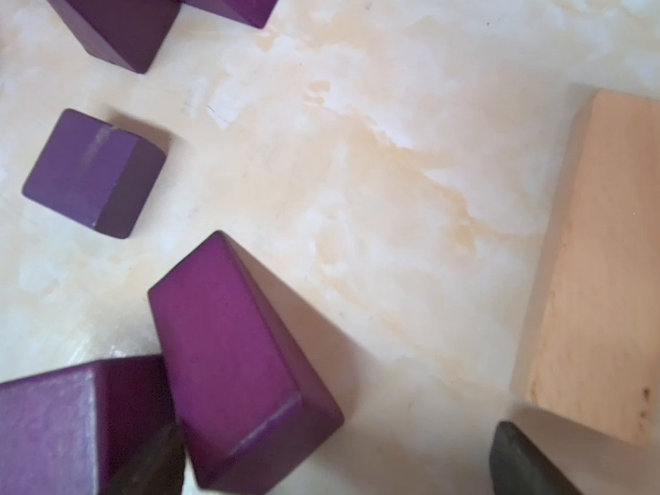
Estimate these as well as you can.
How much distance separates the camera from the purple cube at (51, 437)? A rough figure will do.
9 cm
Which has the larger depth value, pixel (8, 55) or pixel (382, 190)?
pixel (8, 55)
How far would I have to move to get from pixel (54, 360) to the long purple brick at (236, 365) in a straight line? A rough figure will do.
7 cm
Is distance camera to the long purple brick at (236, 365) smaller than 20 cm?
yes
Check whether pixel (67, 50) lies at a greater depth than pixel (358, 214).
yes
please estimate depth for pixel (51, 212)
A rough figure will do.
14 cm
